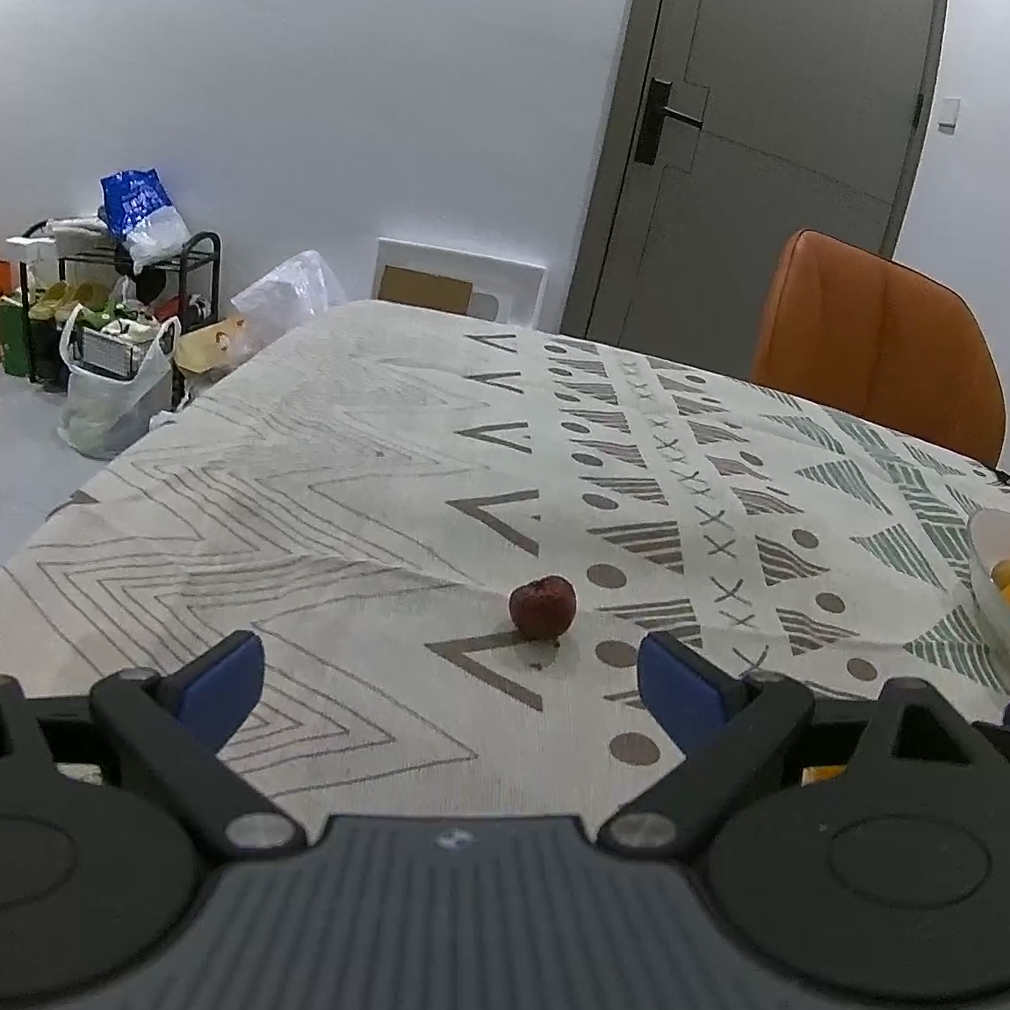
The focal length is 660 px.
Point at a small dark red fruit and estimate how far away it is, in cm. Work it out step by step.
Position in the image: (541, 608)
Edge pixels: (512, 622), (576, 599)
Apparent span = √((576 - 512)² + (622 - 599)²) = 68 px
True span ≈ 2.5 cm
Depth = focal length · true span / apparent span = 660 · 2.5 / 68 = 24.3 cm
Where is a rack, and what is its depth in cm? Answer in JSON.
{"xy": [213, 273], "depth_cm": 175.0}
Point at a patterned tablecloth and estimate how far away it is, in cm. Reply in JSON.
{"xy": [372, 461], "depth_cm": 32.4}
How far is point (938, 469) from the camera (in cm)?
48.4
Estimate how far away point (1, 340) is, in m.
1.744
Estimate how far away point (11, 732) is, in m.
0.067
